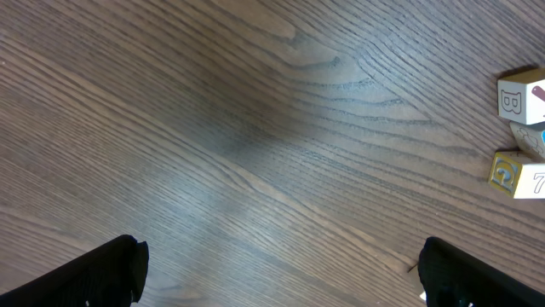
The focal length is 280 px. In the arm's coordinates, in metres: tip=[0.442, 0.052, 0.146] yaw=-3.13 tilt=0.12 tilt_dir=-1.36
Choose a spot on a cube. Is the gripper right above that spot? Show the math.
Cube: pixel (521, 88)
Where the gripper would land: (277, 134)
Gap right in the picture ≈ 0.172 m
Gap up in the picture ≈ 0.044 m
Picture right, in the arm's axes = (cos(yaw), sin(yaw)) = (cos(-3.13), sin(-3.13)) = (-1.000, -0.012)
Picture up, in the arm's axes = (-sin(yaw), cos(yaw)) = (0.012, -1.000)
Move = gap right × picture right + gap up × picture up = 0.172 × (-1.000, -0.012) + 0.044 × (0.012, -1.000) = (-0.171, -0.046) m
Goal = tip + move = (0.442, 0.052) + (-0.171, -0.046) = (0.271, 0.006) m
Length of the move = √((-0.171)² + (-0.046)²) = 0.177 m
Lined up (within 0.02 m)? 0.177 ≥ 0.02, so no
